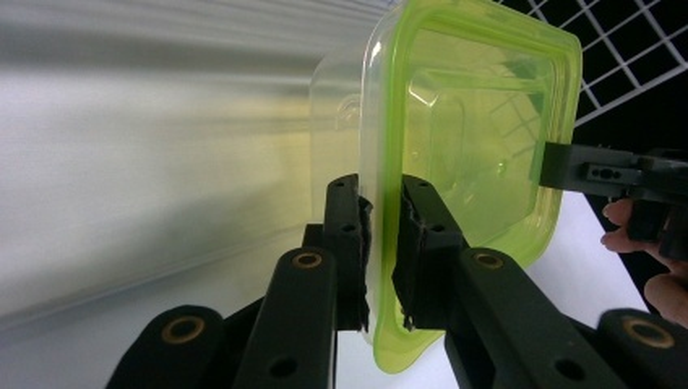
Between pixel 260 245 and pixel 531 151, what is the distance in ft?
0.509

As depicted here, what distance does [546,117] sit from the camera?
0.630ft

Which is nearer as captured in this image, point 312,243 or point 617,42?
point 312,243

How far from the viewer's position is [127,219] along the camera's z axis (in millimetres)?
114

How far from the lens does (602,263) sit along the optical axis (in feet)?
1.254

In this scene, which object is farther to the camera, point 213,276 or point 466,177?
point 466,177

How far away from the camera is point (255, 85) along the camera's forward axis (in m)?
0.170

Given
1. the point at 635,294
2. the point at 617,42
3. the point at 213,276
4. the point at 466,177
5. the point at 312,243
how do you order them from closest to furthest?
the point at 312,243 → the point at 213,276 → the point at 466,177 → the point at 617,42 → the point at 635,294

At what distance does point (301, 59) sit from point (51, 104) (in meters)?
0.120

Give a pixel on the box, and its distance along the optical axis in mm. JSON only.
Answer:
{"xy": [474, 138], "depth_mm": 185}

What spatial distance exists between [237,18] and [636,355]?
0.651 feet

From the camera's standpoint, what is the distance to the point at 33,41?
118 mm

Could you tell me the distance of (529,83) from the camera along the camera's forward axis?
18.4 centimetres

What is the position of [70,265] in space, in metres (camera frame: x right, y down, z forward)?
(-0.080, 0.020, 0.102)

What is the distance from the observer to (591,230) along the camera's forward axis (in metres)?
0.399

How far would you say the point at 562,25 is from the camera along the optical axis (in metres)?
0.273

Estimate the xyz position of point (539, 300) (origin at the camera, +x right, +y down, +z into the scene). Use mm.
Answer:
(33, 18, 59)

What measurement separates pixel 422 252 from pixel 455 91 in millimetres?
121
